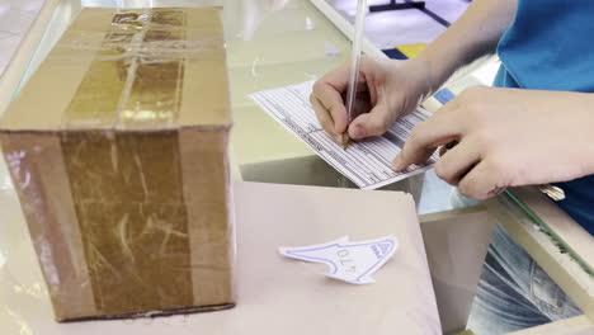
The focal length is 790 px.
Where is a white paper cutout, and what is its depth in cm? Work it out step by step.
Location: (348, 256)
Edges: (281, 253), (390, 256)
Size in the image = √((390 − 281)² + (256 − 253)²) = 109 px
Real size ≈ 9.0 cm
Depth = focal length × real size ÷ size in the image = 790 × 9.0 ÷ 109 = 65.2 cm
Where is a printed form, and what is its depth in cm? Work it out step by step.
Location: (357, 154)
Edges: (249, 95), (422, 171)
Size in the image = √((422 − 249)² + (171 − 95)²) = 189 px
Real size ≈ 20.0 cm
Depth = focal length × real size ÷ size in the image = 790 × 20.0 ÷ 189 = 83.6 cm
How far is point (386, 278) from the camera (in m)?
0.64
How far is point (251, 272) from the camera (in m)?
0.64
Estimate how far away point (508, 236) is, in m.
0.74
